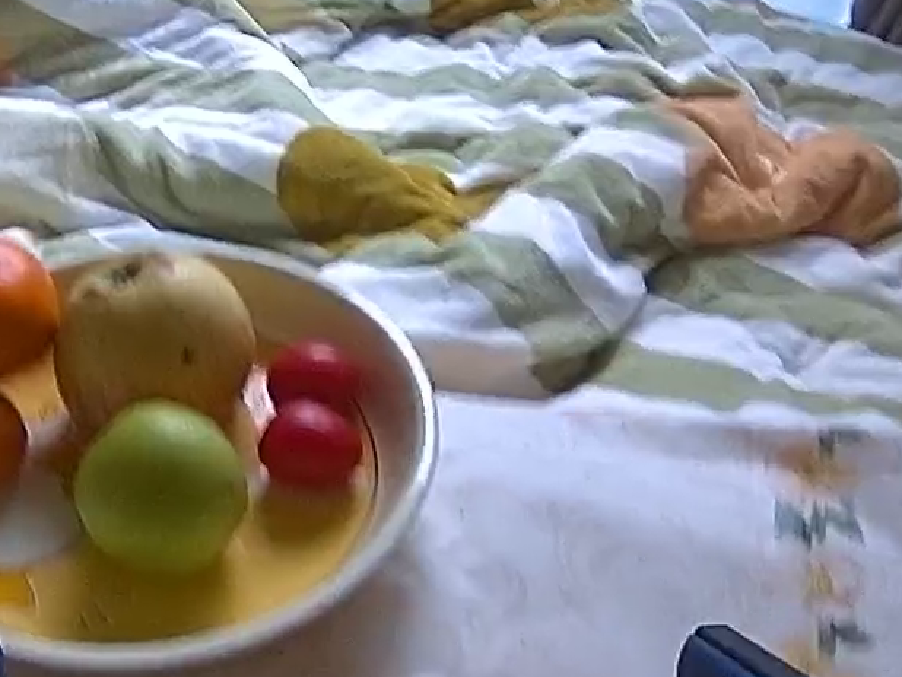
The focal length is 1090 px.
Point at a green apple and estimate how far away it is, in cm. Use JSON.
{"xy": [159, 479], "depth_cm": 31.7}
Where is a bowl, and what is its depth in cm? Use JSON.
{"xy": [289, 301], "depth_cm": 42.0}
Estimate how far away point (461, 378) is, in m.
0.64
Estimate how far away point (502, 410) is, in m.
0.43
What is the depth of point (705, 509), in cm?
37.3
